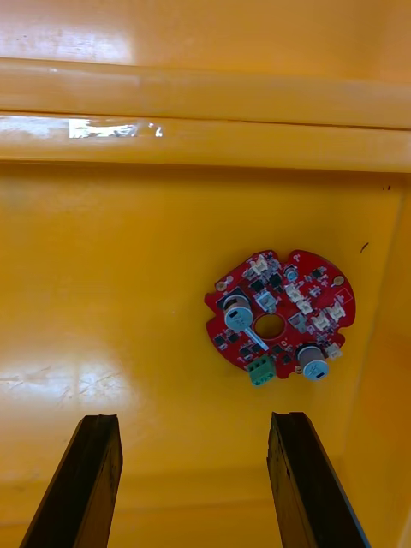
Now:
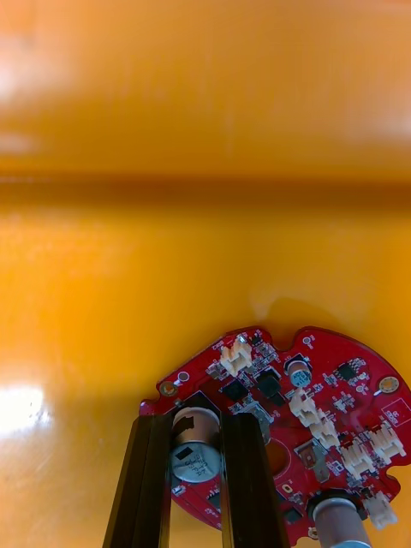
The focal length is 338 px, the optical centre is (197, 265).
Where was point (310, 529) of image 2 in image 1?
[296, 367]
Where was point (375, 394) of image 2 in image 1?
[331, 286]
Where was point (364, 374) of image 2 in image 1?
[325, 275]
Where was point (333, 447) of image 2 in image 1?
[309, 317]
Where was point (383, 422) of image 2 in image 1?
[335, 302]
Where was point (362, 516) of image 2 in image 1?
[324, 355]
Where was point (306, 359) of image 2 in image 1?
[295, 267]
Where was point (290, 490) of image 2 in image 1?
[285, 344]
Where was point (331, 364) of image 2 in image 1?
[308, 270]
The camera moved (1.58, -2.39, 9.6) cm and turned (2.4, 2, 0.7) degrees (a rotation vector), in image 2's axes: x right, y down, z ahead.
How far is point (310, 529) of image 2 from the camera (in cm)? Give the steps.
In image 1: (296, 367)
Lens distortion: too large to triangulate
Estimated depth: about 12.5 cm
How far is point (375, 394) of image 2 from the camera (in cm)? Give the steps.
In image 1: (331, 286)
Lens distortion: small
With the camera's turn undone = (331, 286) rotated by (-2.4, -2, -0.7) degrees = (318, 298)
Shift in y = 298 - 394 = -96 px
Pixels from centre = 298 - 265 = 33 px
Depth = (focal length * move down - pixels from centre * move ahead) / shift = (338 * (-2.39) - 33 * 9.6) / (-96) = (-807.82 - 316.8) / (-96) = -1124.62 / (-96) = 11.7 cm
